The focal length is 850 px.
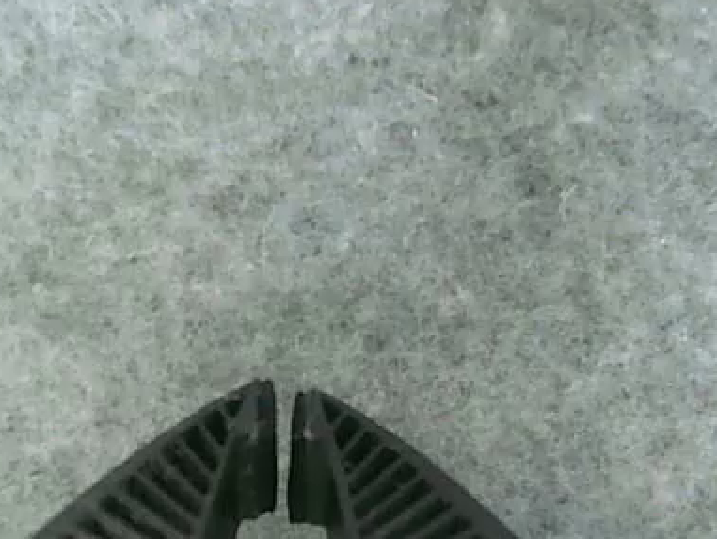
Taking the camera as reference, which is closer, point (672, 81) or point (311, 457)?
point (311, 457)

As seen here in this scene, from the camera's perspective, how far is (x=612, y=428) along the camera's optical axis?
14.1cm

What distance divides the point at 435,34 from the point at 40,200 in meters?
0.069

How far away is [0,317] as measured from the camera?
0.128 meters

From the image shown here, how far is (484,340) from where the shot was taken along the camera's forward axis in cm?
13.9

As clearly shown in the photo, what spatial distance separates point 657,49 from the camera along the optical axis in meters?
0.148

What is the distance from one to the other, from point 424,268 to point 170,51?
5.3 centimetres

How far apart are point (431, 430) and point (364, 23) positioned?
67 millimetres

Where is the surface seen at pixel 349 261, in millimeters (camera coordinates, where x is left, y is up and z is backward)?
(2, 1, -137)

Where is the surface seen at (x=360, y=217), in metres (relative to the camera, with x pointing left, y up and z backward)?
(0.000, 0.008, -0.138)

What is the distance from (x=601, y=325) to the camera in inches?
5.60

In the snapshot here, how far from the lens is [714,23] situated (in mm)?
150

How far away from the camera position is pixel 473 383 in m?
0.138

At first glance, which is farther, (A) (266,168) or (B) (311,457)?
(A) (266,168)

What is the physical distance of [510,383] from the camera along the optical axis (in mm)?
139

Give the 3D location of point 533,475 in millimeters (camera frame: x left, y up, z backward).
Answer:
(-28, -33, -139)

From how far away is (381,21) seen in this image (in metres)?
0.141

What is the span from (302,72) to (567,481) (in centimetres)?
7.9

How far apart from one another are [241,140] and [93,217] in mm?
26

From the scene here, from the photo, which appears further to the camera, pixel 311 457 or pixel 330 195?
pixel 330 195
